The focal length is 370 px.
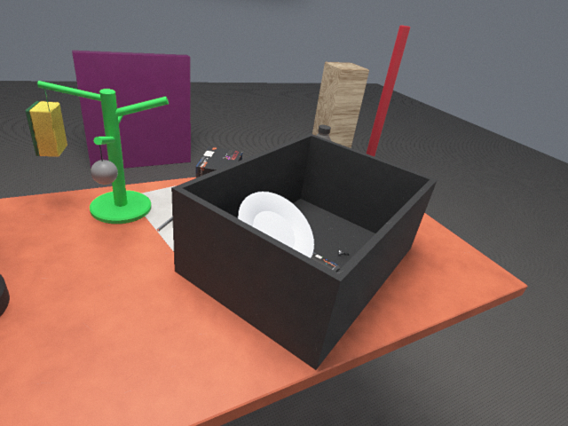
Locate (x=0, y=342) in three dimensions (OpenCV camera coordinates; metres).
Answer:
(-0.384, 0.175, 0.504)

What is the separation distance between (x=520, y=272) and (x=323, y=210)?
1975mm

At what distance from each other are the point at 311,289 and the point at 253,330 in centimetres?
15.5

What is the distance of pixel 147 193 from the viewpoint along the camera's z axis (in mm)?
872

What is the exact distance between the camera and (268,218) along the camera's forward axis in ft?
2.185

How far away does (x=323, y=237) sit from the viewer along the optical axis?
80.7 centimetres

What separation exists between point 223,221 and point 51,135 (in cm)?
41.3

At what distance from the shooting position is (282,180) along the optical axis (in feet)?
2.709

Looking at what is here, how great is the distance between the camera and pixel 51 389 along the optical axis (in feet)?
1.507

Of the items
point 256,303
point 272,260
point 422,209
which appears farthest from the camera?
point 422,209

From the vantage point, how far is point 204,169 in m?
0.691

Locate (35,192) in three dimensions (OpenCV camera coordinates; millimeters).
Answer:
(-1570, -132, 2358)

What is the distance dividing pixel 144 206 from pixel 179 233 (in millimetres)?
235

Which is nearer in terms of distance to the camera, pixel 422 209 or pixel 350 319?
pixel 350 319

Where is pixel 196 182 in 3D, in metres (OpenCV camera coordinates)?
(-0.140, -0.049, 0.598)

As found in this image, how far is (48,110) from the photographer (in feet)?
2.213

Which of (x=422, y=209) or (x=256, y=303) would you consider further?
(x=422, y=209)

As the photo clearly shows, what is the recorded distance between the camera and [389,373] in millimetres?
1559

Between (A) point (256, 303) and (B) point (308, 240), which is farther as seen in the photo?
(B) point (308, 240)

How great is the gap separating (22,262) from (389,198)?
69.8 centimetres

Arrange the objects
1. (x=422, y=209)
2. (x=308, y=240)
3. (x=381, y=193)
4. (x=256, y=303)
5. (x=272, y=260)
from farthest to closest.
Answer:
1. (x=381, y=193)
2. (x=422, y=209)
3. (x=308, y=240)
4. (x=256, y=303)
5. (x=272, y=260)

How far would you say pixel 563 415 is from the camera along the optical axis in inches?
58.83

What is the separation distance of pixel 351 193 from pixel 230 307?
15.54 inches
